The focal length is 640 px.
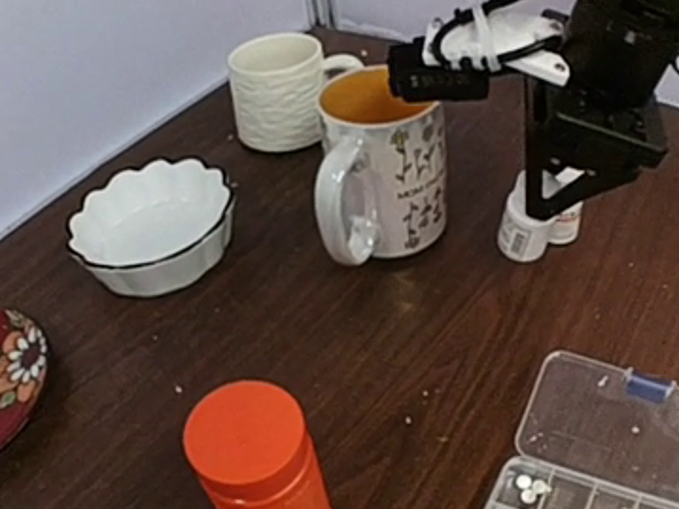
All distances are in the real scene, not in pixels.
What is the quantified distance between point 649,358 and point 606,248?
4.20 inches

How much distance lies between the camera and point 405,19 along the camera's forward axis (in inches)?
32.04

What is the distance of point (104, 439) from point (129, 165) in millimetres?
328

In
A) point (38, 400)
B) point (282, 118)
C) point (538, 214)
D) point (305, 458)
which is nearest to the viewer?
point (305, 458)

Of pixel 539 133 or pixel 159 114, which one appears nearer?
pixel 539 133

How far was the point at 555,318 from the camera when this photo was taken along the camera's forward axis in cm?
41.5

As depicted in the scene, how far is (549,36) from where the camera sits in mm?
302

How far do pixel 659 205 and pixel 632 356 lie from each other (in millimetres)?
165

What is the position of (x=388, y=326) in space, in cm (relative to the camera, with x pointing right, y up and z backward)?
(3.3, -4.9, -42.9)

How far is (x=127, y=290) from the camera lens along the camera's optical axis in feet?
1.536

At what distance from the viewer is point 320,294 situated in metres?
0.459

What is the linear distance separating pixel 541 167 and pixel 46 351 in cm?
35.1

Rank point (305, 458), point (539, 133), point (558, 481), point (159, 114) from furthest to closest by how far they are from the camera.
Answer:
point (159, 114) > point (558, 481) > point (539, 133) > point (305, 458)

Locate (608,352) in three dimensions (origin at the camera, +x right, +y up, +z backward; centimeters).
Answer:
(17.5, -6.4, -38.8)

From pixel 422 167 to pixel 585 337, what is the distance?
15.8cm

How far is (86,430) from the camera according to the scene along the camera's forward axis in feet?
1.275

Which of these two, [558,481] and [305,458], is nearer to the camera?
[305,458]

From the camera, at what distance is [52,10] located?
556 millimetres

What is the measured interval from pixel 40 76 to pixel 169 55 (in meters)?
0.169

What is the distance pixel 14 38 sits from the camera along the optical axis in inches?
21.01

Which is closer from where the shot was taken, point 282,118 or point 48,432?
point 48,432

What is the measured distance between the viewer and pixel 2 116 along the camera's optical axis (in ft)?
1.808

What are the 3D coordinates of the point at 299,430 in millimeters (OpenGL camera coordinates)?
(-16, -72, -254)
